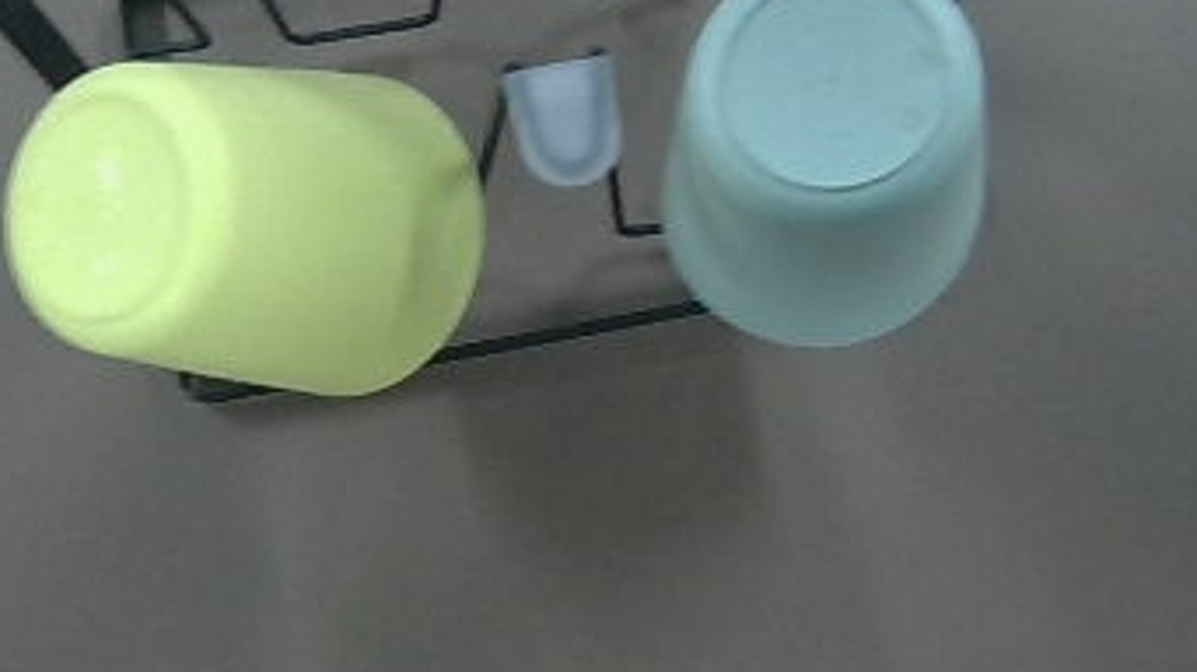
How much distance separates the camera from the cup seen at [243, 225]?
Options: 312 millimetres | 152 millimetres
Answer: 312 millimetres
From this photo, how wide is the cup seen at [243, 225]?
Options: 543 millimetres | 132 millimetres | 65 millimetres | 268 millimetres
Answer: 65 millimetres
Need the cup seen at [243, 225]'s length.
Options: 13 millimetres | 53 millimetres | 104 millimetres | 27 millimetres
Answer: 104 millimetres
